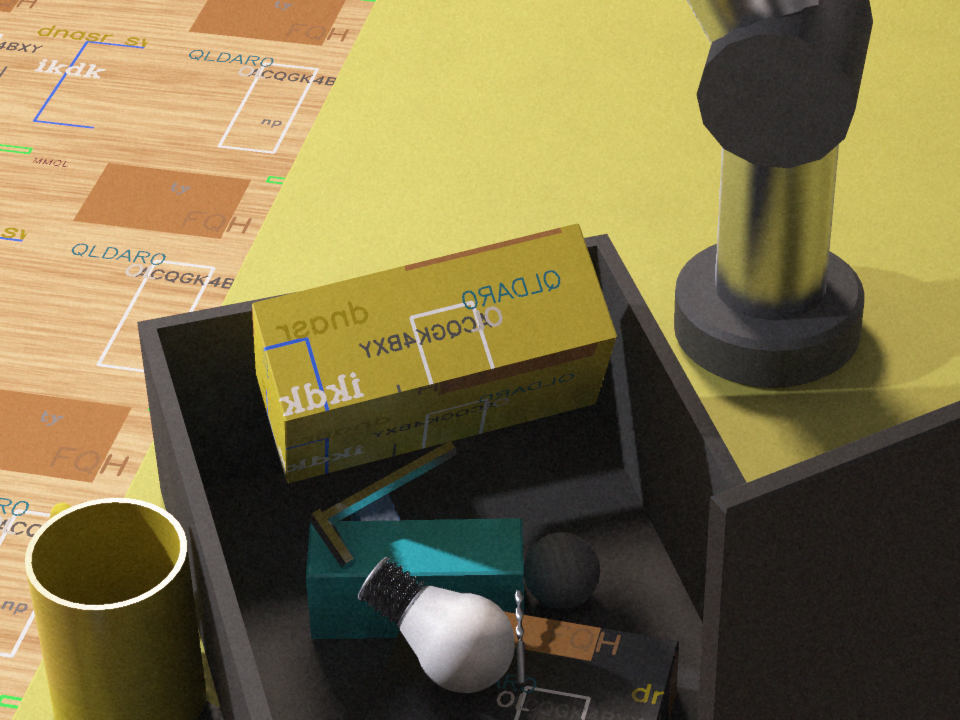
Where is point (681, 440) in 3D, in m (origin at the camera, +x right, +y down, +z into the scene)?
(0.102, 0.041, 1.220)

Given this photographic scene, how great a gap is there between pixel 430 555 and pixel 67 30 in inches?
72.64

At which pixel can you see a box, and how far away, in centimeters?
(432, 351), 116.4 centimeters

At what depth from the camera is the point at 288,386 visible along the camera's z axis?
1152 millimetres

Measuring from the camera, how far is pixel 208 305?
8.210 feet

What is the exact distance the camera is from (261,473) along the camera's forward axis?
1.340 m

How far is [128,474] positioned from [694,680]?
1173mm

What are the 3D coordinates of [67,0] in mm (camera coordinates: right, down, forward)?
(-513, -447, 2988)

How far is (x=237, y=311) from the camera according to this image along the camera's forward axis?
4.160 feet

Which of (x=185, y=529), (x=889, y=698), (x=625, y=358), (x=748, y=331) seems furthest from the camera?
(x=748, y=331)

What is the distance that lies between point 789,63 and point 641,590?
0.288m

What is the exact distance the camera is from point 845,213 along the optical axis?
60.27 inches

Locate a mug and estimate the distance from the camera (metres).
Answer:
(120, 640), 1.138 metres

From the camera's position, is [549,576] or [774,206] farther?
[774,206]

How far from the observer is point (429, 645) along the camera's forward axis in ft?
3.736

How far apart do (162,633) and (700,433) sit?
280mm

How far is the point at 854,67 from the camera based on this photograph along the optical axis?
127.8 cm

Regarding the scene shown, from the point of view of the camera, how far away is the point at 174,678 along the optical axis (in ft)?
3.846

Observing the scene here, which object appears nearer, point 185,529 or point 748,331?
point 185,529
